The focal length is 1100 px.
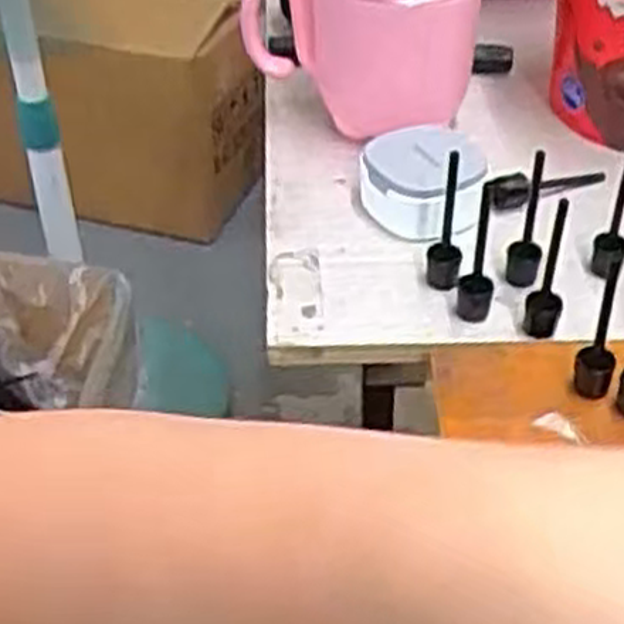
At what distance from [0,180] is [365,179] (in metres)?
1.355

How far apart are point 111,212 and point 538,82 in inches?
47.60

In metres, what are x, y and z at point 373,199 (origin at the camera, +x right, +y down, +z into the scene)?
(0.028, -0.050, 0.492)

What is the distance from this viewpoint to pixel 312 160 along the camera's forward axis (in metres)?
0.545

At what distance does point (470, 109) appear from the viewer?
0.579 metres

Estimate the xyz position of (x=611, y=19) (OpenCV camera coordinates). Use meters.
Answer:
(0.139, -0.135, 0.504)

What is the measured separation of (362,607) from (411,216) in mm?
350

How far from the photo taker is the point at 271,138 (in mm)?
544

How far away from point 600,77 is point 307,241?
166 mm

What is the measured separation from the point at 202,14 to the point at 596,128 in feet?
3.875

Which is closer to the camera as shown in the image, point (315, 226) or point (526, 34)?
point (315, 226)

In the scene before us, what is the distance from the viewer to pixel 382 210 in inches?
19.42

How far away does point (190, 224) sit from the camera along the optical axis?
1.709m

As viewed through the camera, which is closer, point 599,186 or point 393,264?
point 393,264

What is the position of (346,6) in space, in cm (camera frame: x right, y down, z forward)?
(1.6, -13.2, 48.4)

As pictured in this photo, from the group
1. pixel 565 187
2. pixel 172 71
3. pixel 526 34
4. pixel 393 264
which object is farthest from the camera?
pixel 172 71

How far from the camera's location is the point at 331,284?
0.477m

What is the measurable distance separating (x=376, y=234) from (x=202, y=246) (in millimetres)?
1257

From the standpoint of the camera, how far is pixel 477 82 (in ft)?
1.952

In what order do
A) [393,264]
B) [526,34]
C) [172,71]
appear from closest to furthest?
[393,264]
[526,34]
[172,71]

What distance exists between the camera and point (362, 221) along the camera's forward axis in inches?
19.68

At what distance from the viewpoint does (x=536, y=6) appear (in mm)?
661

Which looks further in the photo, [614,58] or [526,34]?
[526,34]
